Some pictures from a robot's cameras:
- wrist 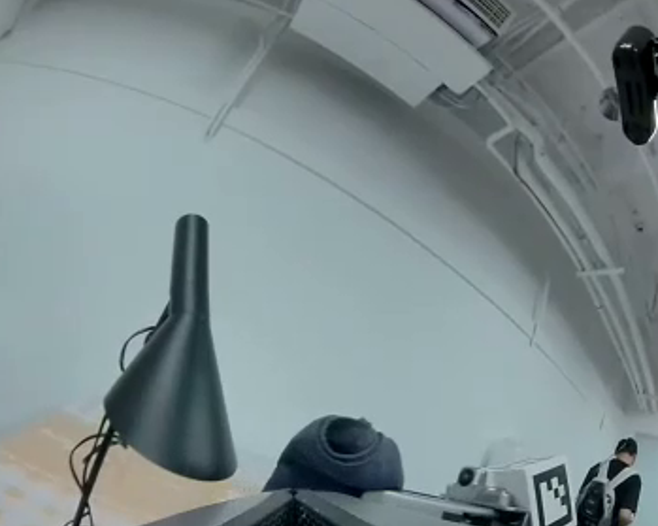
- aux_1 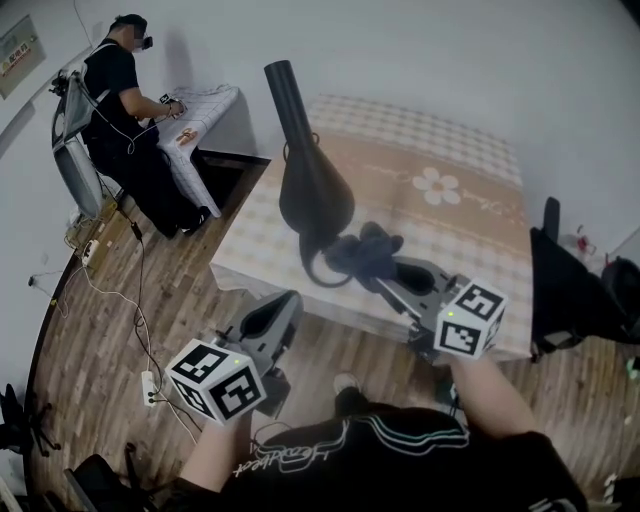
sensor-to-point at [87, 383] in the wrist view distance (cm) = 84.6
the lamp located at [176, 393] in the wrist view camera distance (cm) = 20.1
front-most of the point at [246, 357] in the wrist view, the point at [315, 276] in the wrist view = point at [246, 357] in the wrist view
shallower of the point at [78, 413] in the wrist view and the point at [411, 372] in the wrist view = point at [78, 413] in the wrist view
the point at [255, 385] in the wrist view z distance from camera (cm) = 113.7
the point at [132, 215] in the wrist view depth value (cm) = 112.8
